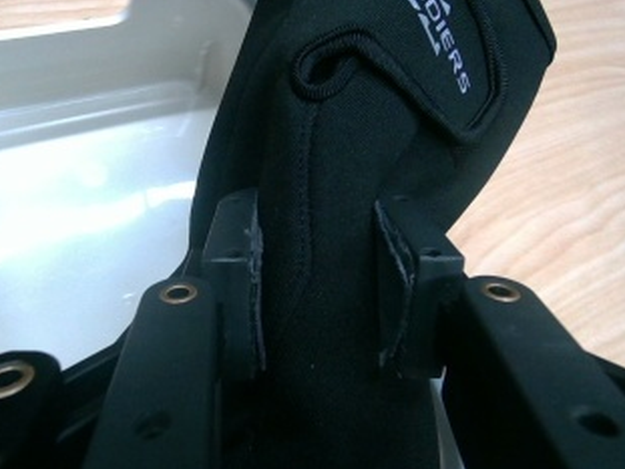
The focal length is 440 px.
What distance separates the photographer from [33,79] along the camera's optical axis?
0.23m

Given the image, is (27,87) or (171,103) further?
(171,103)

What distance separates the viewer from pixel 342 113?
88mm

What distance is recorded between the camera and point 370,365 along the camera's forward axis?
0.09m

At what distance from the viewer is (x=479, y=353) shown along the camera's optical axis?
0.07 metres

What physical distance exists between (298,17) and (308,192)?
0.04m

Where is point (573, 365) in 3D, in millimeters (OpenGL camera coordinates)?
(34, -17, -59)

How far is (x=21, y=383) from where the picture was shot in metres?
0.05

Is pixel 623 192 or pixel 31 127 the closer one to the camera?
pixel 31 127

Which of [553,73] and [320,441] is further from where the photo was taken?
[553,73]

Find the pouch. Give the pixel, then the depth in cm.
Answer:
(340, 194), 9.0 cm

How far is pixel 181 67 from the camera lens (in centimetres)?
26.3

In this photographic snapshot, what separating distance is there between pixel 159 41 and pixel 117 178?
8.1cm

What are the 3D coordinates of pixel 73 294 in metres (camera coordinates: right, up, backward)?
(-0.122, -0.031, -0.214)

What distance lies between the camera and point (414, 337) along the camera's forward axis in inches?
3.18

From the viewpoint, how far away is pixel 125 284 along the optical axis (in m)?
0.22

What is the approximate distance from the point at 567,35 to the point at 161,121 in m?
0.38

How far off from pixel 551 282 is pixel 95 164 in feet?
1.00
